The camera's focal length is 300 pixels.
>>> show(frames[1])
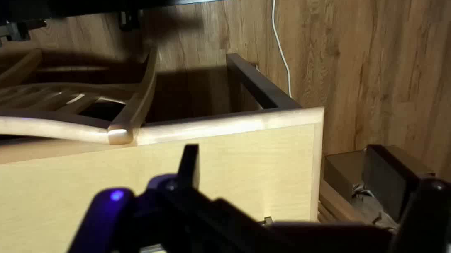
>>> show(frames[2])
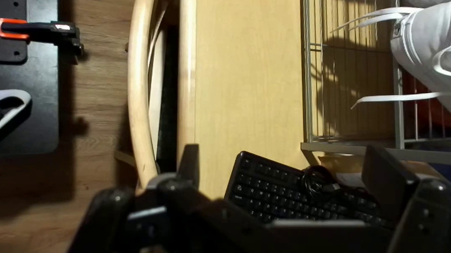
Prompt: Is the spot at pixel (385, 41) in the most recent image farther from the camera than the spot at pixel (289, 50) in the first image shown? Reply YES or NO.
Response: NO

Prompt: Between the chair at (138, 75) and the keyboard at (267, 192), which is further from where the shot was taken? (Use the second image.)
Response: the keyboard

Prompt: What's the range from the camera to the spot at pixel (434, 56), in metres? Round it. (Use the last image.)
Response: approximately 0.4 m

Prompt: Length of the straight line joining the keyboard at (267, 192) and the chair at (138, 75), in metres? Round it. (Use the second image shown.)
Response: approximately 0.3 m

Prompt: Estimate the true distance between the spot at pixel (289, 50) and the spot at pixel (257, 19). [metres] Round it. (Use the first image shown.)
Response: approximately 0.2 m

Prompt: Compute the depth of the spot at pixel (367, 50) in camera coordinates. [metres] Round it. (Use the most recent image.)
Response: approximately 0.7 m

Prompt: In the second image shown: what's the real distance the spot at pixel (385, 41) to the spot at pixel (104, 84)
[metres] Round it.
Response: approximately 1.1 m

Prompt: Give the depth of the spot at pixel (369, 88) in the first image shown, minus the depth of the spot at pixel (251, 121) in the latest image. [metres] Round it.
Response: 1.1 m

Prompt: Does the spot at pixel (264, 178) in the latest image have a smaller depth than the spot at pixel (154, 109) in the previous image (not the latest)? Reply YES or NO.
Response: YES

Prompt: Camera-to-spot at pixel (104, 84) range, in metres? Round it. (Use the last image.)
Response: approximately 1.3 m

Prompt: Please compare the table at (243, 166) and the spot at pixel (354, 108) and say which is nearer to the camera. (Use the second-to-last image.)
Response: the table at (243, 166)

